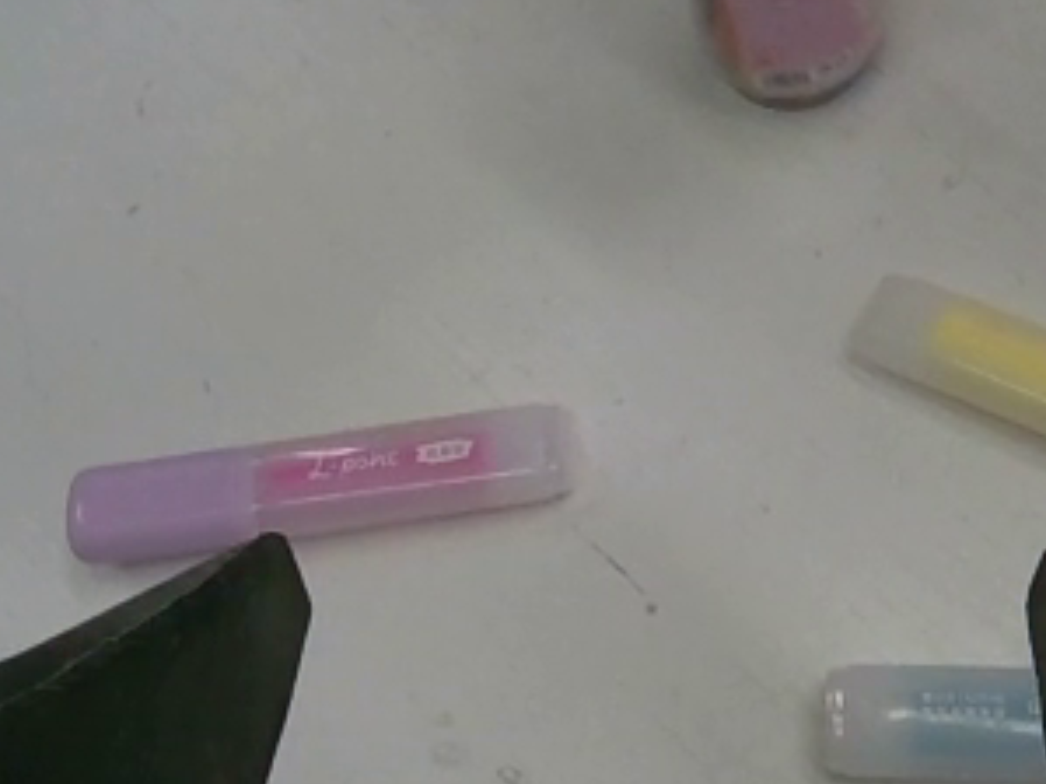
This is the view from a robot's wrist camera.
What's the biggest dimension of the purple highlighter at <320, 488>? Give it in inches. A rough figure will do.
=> 5 inches
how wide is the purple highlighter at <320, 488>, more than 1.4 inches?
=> Nope
